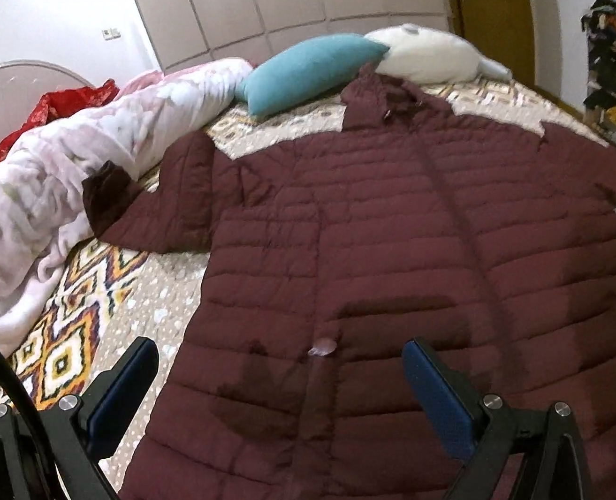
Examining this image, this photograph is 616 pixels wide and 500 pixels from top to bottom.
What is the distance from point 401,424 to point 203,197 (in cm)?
29.4

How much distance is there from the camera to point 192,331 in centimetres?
20.8

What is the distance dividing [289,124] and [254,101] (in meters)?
0.132

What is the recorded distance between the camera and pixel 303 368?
179 mm

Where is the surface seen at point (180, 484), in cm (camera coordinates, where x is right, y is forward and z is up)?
(-7.4, 11.9, -14.4)

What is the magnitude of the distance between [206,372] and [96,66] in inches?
72.38

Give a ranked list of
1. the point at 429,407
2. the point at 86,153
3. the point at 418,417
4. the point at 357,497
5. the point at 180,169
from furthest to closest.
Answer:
the point at 86,153 → the point at 180,169 → the point at 418,417 → the point at 357,497 → the point at 429,407

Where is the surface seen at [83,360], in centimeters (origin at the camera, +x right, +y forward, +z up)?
(-25.3, 23.7, -12.7)

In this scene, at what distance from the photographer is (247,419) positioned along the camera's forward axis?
15.6 cm

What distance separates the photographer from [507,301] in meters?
0.175

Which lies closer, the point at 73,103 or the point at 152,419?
the point at 152,419

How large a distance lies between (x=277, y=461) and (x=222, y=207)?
259 millimetres

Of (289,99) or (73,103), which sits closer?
(289,99)

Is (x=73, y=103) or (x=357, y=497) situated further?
(x=73, y=103)

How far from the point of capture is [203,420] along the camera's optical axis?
0.508 feet

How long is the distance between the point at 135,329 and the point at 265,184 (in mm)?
225

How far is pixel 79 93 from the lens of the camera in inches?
30.45

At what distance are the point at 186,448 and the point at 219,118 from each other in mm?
883

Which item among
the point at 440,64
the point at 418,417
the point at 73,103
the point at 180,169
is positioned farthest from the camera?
the point at 73,103

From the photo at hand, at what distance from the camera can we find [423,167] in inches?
12.41

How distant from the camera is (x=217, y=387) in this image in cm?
17.3

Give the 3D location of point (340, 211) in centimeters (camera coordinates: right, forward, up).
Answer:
(3.3, 29.0, 3.9)

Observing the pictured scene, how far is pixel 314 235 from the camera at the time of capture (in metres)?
0.272
